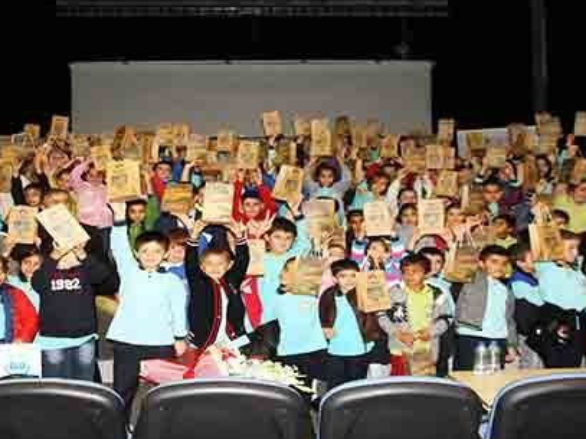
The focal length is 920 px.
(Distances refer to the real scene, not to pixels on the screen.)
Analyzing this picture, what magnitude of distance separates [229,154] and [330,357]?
327 centimetres

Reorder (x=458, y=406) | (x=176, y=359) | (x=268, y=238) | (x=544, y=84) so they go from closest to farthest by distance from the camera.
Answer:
(x=458, y=406) < (x=176, y=359) < (x=268, y=238) < (x=544, y=84)

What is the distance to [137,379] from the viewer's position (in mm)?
4805

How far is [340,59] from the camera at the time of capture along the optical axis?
39.3 feet

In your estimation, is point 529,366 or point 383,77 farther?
point 383,77

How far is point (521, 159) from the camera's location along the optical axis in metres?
8.11

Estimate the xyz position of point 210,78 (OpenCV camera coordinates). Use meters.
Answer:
(-1.06, -1.82, 11.83)

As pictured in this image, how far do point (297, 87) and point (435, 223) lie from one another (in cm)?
677

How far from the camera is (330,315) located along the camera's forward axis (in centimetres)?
514

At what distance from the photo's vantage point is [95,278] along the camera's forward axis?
195 inches

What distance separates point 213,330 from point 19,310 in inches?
41.5

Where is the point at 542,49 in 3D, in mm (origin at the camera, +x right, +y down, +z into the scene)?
(3003, -2051, 11223)

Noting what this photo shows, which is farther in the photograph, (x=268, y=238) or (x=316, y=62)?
(x=316, y=62)

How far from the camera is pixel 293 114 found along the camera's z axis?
11.8 m

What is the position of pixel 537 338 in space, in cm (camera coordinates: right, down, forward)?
(143, 70, 545)

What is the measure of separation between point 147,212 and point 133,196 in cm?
180

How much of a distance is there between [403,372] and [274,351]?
0.74 meters

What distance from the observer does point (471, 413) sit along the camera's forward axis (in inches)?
110

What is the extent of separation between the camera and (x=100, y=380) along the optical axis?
539 centimetres

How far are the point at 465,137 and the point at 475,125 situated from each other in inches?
124

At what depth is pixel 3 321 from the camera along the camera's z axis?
195 inches

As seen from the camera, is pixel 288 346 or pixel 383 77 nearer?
pixel 288 346

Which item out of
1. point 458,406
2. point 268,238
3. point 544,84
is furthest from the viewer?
point 544,84
